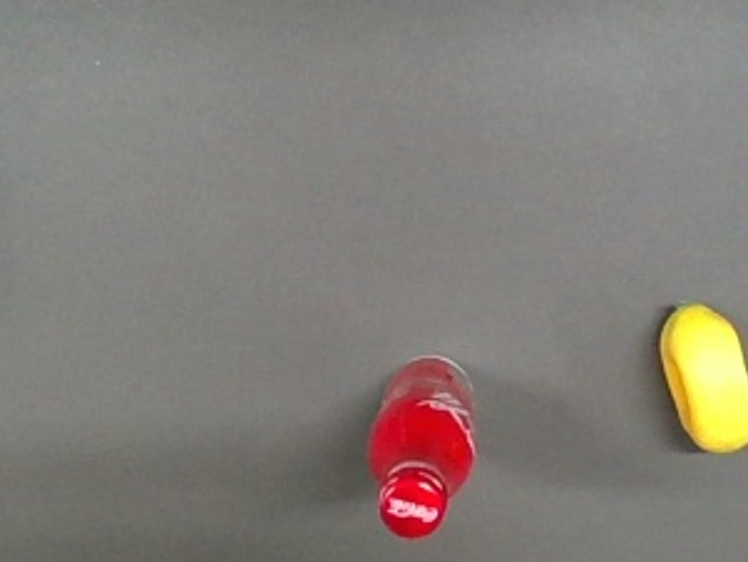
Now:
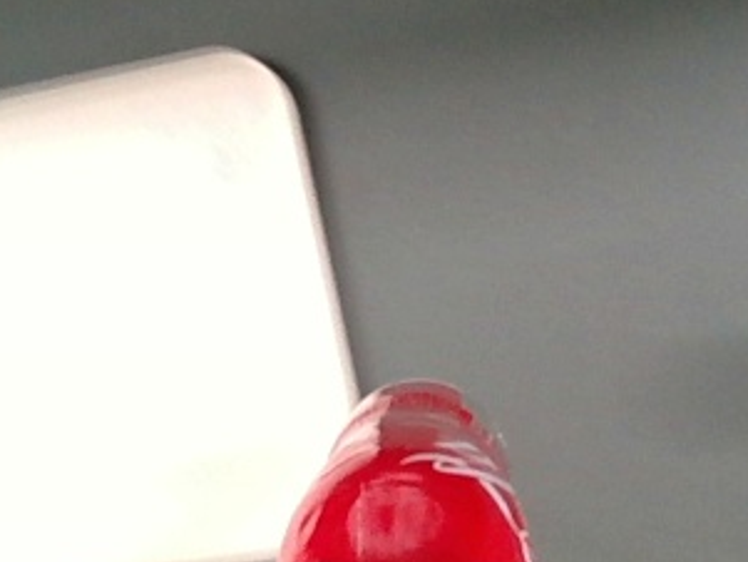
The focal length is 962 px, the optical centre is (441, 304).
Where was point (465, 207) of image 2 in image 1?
[66, 45]
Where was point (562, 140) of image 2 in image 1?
out of view
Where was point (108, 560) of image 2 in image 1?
out of view
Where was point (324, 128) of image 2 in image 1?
out of view
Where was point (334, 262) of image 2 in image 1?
out of view
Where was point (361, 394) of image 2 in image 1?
out of view
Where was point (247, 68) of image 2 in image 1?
out of view
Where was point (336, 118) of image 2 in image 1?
out of view
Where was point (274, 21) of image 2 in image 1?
out of view
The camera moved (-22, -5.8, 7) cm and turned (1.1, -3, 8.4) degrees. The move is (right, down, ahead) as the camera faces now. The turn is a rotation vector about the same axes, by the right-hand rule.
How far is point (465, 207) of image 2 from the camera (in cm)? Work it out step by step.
Same point in image 1: (66, 45)
Lens distortion: small
Without the rotation = (66, 45) rotated by (-1.1, 3, -8.4) degrees = (93, 122)
Parallax in x = 93 - 465 = -372 px
Pixels from centre = 93 - 441 = -348 px
Depth = (focal length * move right - pixels from centre * move ahead) / parallax = (962 * (-22) - (-348) * 7) / (-372) = (-21164 - (-2436)) / (-372) = -18728 / (-372) = 50.3 cm
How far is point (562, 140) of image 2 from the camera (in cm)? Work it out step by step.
Same point in image 1: out of view, so can't triangulate
Estimated depth: about 49.3 cm
